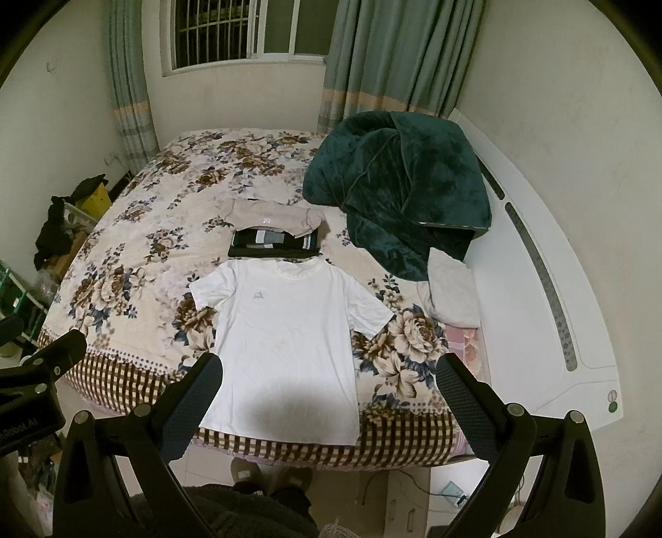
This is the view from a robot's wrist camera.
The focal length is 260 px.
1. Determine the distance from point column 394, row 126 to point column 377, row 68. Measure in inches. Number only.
24.2
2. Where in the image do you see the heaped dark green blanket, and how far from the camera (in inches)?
column 397, row 186, 37.9 inches
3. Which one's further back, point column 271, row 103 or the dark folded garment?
point column 271, row 103
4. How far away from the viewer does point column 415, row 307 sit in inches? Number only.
33.0
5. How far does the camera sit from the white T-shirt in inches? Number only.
28.4
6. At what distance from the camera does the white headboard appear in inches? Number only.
24.3
